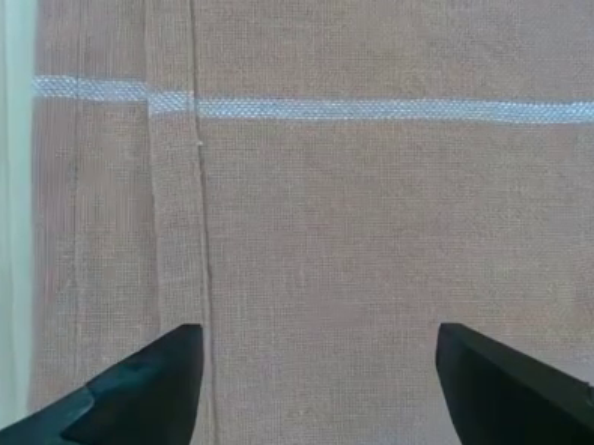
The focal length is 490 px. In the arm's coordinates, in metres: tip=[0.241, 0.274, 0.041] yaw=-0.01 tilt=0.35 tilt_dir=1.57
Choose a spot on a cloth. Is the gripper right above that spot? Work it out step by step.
Cloth: at (349, 169)
Going straight down, the gripper lands at: (315, 316)
Offset right in the picture ≈ 0.011 m
Offset up in the picture ≈ 0.048 m
Picture right, in the arm's axes = (cos(yaw), sin(yaw)) = (cos(-0.01), sin(-0.01)) = (1.000, -0.010)
Picture up, in the arm's axes = (-sin(yaw), cos(yaw)) = (0.010, 1.000)
Move = offset right × picture right + offset up × picture up = 0.011 × (1.000, -0.010) + 0.048 × (0.010, 1.000) = (0.011, 0.048) m
Target = tip + move = (0.241, 0.274) + (0.011, 0.048) = (0.252, 0.322) m
Length of the move = √(0.011² + 0.048²) = 0.049 m
Lined up (within 0.02 m)? 0.049 ≥ 0.02, so no
